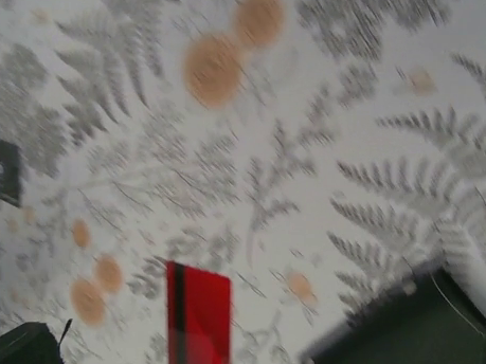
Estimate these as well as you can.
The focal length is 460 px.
What's the camera's distance to the red card near (199, 289) (cm)? Leave out the unit.
29.0
Do we move right or left to line up with the red card near (199, 289)?
left
